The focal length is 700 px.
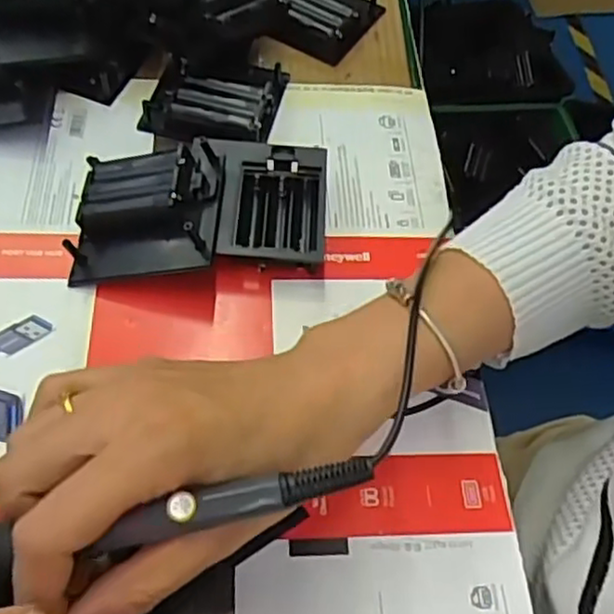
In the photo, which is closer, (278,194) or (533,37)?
(278,194)

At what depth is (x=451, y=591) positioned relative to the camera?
1.010 feet

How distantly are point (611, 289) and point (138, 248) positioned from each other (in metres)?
0.243

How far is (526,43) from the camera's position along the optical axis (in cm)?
115.6

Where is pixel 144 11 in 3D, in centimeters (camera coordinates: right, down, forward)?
(-9.8, -17.9, 41.2)

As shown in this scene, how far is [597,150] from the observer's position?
345 millimetres

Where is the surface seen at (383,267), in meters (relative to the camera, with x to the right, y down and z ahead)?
(0.043, -0.022, 0.393)

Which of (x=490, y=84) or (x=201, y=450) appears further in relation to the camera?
(x=490, y=84)

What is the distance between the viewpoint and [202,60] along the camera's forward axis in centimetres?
44.2

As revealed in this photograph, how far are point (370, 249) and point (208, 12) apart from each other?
17.3 centimetres

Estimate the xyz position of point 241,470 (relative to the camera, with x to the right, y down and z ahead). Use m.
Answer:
(-0.022, 0.055, 0.238)

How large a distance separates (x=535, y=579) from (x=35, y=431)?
0.898 ft

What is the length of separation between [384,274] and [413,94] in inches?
6.04

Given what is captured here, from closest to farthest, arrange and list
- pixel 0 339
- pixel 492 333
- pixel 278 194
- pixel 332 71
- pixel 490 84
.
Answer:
pixel 492 333 < pixel 0 339 < pixel 278 194 < pixel 332 71 < pixel 490 84

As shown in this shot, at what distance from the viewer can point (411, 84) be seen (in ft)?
1.557

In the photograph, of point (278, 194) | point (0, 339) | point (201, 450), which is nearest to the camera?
point (201, 450)

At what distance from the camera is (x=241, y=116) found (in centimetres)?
41.8

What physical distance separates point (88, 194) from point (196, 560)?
21.7cm

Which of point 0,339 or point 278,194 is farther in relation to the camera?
point 278,194

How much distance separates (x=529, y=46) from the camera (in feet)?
3.791

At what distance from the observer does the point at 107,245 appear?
37.7 centimetres

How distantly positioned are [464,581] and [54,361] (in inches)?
8.57

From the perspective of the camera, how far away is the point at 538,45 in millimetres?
1166
